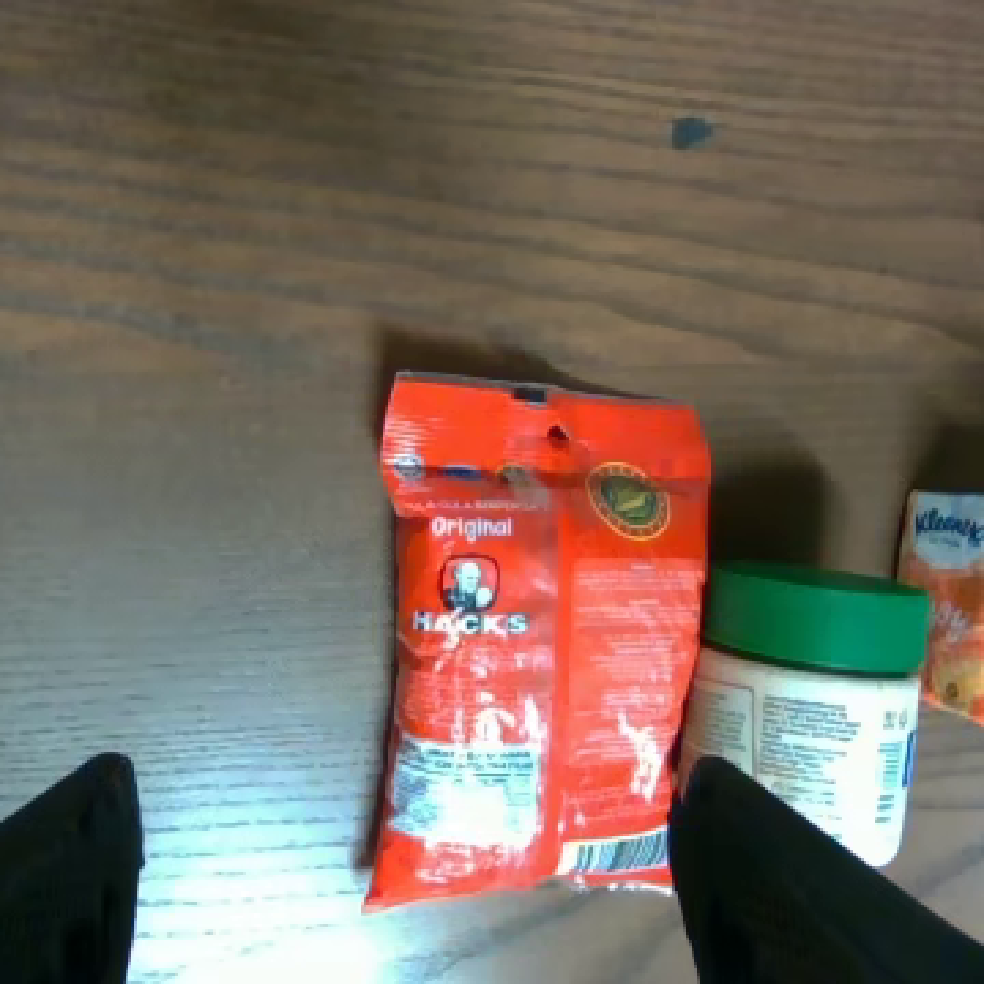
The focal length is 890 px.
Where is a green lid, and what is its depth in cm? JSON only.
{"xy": [804, 616], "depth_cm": 25.5}
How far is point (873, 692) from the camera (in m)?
0.25
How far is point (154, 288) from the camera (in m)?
0.26
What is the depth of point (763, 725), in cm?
25.4
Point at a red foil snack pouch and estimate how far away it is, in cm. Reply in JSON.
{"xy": [548, 479], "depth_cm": 26.4}
